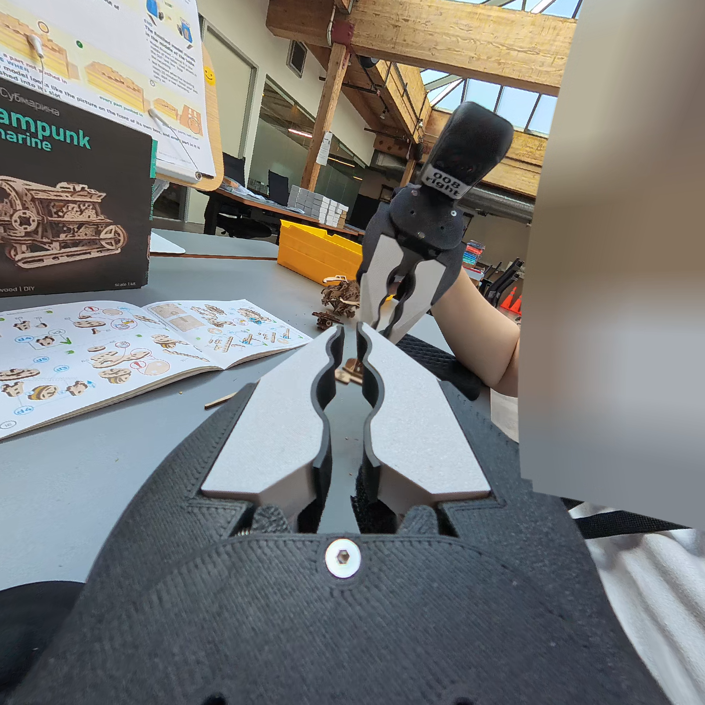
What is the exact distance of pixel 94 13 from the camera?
36.7 cm

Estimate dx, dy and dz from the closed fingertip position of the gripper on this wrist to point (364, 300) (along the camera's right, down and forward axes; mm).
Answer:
(11, -29, 96)

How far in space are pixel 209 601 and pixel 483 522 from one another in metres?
0.050

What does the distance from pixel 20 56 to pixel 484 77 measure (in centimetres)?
499.2

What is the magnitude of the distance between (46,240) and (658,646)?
0.543 metres

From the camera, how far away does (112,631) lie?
0.043 metres

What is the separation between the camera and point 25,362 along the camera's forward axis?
21.0 centimetres

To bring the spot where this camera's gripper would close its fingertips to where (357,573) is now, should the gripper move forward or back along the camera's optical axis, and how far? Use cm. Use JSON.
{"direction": "back", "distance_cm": 10.4}

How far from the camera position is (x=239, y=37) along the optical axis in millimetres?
4082

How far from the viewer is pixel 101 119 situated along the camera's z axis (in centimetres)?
27.0

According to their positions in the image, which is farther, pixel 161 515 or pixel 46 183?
pixel 46 183

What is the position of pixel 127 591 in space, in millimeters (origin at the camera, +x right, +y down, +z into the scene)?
(-38, 40, 50)

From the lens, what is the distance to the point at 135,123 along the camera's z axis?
1.383ft

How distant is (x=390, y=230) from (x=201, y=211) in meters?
5.536

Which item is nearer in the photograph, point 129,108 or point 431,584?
point 431,584

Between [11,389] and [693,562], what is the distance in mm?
433

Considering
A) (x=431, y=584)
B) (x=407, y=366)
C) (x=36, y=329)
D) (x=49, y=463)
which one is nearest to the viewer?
(x=431, y=584)

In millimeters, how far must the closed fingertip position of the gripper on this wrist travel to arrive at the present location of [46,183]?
317

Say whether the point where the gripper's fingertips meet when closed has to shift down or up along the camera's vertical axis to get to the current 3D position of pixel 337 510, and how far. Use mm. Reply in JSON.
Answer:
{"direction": "down", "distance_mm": 119}

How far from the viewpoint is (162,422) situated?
8.31 inches

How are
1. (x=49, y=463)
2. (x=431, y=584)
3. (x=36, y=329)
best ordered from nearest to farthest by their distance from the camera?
(x=431, y=584)
(x=49, y=463)
(x=36, y=329)

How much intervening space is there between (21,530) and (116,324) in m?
0.190

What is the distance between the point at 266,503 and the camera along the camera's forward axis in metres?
0.064

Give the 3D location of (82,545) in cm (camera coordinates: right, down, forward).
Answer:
(-12.4, 8.9, 13.6)

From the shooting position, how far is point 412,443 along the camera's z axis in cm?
7.5

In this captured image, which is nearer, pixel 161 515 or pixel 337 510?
pixel 161 515

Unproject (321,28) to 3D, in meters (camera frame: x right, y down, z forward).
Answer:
(-0.425, -4.433, 4.051)
